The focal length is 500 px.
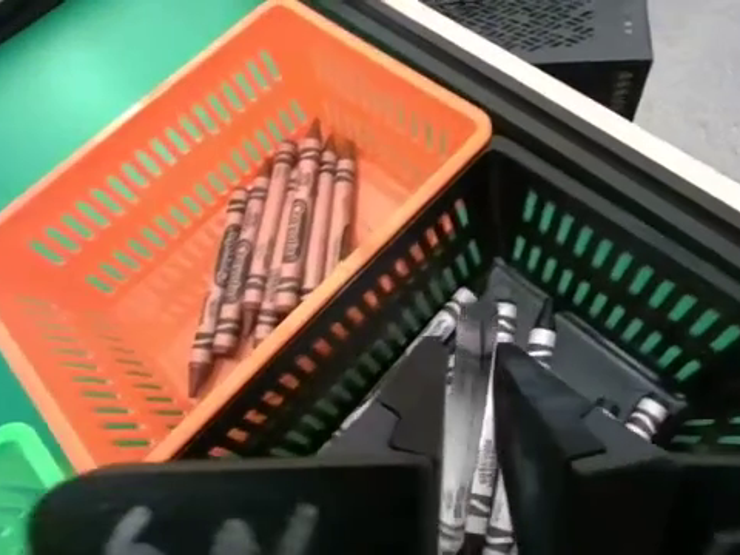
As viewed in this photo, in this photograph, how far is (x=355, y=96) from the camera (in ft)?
0.68

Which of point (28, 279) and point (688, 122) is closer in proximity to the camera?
point (28, 279)

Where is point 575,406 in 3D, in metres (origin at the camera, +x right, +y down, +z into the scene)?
(0.030, 0.019, 0.071)

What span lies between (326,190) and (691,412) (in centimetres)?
16.4

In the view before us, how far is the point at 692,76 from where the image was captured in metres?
1.11

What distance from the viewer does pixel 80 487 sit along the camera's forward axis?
0.04m

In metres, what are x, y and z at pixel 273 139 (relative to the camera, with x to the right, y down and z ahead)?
(-0.043, -0.062, 0.232)

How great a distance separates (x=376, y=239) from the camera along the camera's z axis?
0.490ft

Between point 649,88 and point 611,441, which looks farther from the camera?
point 649,88

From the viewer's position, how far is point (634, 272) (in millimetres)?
144

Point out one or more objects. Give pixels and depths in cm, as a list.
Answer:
- black basket (626, 330): 16.3 cm

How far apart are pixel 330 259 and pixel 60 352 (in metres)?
0.10

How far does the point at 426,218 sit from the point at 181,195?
12.0 centimetres

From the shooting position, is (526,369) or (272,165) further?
(272,165)

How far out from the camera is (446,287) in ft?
0.60

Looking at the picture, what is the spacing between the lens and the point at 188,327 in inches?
8.59

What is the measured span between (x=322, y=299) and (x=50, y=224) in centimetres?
11.7

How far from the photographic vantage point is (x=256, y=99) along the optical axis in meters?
0.22
